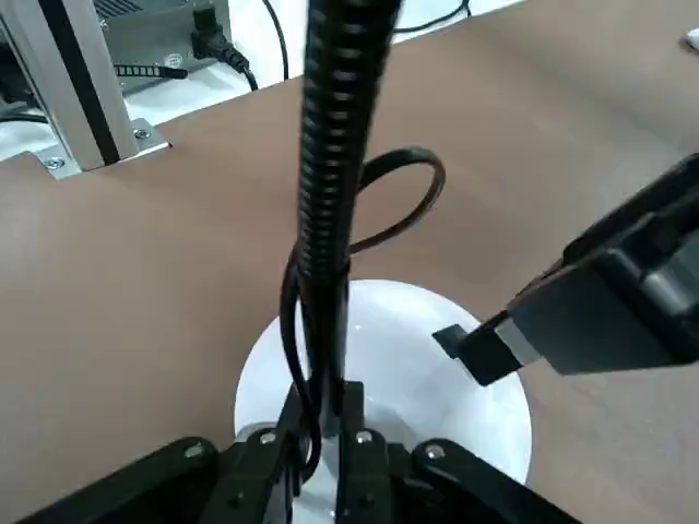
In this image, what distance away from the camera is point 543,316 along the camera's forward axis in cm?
12.9

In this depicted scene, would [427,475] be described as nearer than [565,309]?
Yes

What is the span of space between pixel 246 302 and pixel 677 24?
80.2cm

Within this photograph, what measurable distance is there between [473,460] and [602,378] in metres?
0.18

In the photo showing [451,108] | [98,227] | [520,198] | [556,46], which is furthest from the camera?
[556,46]

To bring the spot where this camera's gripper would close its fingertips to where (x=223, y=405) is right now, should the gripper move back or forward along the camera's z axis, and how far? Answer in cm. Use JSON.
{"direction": "forward", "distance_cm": 4.4}

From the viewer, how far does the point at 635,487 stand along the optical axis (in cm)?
20.2

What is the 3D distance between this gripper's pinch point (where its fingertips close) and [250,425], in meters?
0.05

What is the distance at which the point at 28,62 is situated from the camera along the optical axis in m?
0.22

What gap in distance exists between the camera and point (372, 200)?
12.08 inches

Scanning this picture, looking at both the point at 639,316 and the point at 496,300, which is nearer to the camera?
the point at 639,316

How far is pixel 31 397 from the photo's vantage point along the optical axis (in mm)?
191

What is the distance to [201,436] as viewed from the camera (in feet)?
0.63

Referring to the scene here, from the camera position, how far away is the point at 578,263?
4.54 inches

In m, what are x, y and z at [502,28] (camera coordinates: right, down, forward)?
(0.198, -0.313, 0.549)

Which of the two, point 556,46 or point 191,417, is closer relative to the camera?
point 191,417

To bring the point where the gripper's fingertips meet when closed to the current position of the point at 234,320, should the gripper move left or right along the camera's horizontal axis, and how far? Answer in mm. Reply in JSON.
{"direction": "left", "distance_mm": 55}

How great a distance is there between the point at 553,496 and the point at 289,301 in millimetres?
174

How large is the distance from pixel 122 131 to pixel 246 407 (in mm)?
203

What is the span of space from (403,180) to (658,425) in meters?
0.22

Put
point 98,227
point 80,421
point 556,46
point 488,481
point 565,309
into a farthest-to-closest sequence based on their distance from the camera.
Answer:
1. point 556,46
2. point 98,227
3. point 80,421
4. point 565,309
5. point 488,481

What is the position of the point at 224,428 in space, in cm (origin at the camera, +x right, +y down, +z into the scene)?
(-5.8, 7.4, 19.4)

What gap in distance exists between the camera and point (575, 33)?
0.57 m

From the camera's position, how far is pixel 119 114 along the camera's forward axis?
0.876 feet

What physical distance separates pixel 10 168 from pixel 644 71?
0.66 metres

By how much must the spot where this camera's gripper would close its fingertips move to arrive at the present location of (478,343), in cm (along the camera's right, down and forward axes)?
(6.2, -1.9, 2.4)

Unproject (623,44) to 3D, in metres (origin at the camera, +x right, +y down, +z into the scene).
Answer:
(0.368, -0.304, 0.569)
